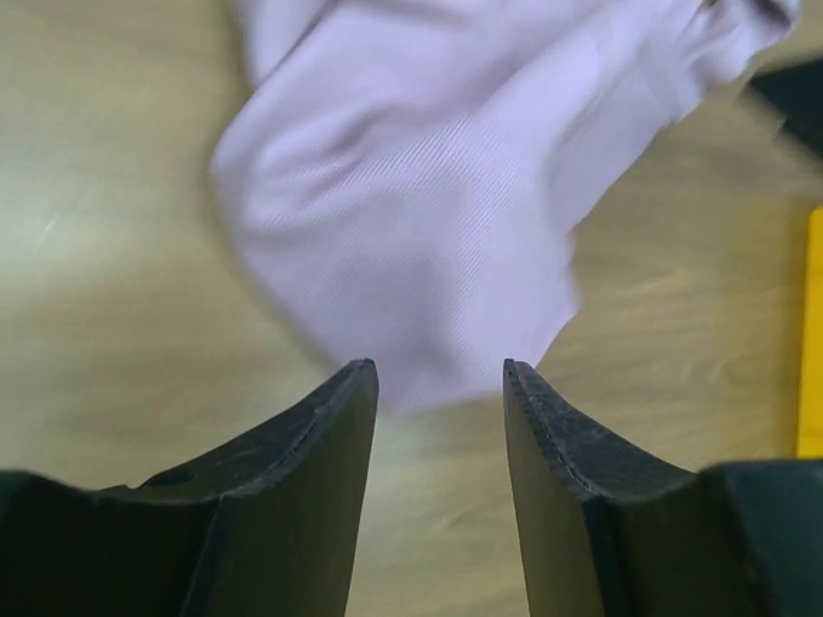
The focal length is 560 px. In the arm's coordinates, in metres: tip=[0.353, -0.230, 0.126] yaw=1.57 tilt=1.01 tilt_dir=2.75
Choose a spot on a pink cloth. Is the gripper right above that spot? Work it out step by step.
Pink cloth: at (472, 173)
Where the gripper would land: (322, 351)
Offset right in the image ~ 0.039 m
Offset up in the image ~ 0.069 m
Image right, in the arm's axes = (cos(yaw), sin(yaw)) = (cos(1.57), sin(1.57)) = (0.001, 1.000)
Image up, in the arm's axes = (-sin(yaw), cos(yaw)) = (-1.000, 0.001)
Move = offset right * image right + offset up * image up = 0.039 * (0.001, 1.000) + 0.069 * (-1.000, 0.001) = (-0.069, 0.039) m
Target = tip + move = (0.353, -0.230) + (-0.069, 0.039) = (0.284, -0.191) m
Distance to move = sqrt((-0.069)**2 + 0.039**2) = 0.079 m
Lined up (within 0.02 m)? 0.079 >= 0.02, so no
